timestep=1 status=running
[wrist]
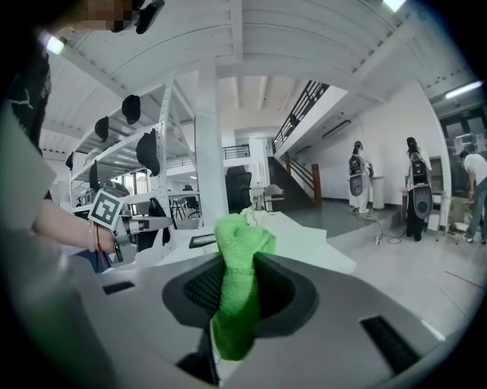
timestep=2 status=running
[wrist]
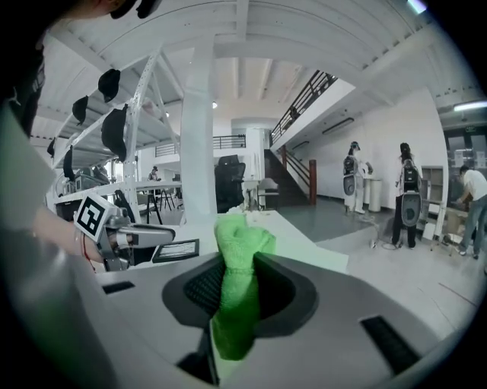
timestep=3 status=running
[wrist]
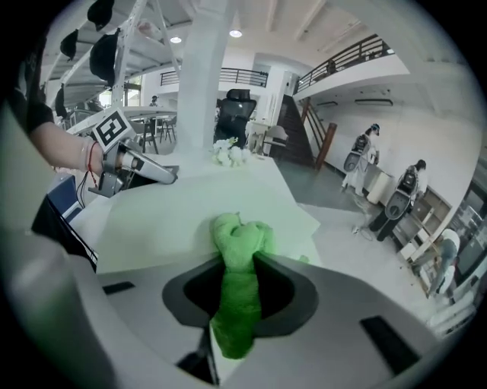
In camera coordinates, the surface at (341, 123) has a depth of 9.1 feet.
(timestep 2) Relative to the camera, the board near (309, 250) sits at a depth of 0.9 feet.
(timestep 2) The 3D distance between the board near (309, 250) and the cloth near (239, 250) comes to 0.9 feet.
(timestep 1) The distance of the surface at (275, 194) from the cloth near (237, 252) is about 9.1 feet.
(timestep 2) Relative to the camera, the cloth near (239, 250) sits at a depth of 0.3 feet.
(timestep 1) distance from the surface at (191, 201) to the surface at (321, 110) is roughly 15.2 feet
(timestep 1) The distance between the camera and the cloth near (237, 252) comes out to 0.3 feet.
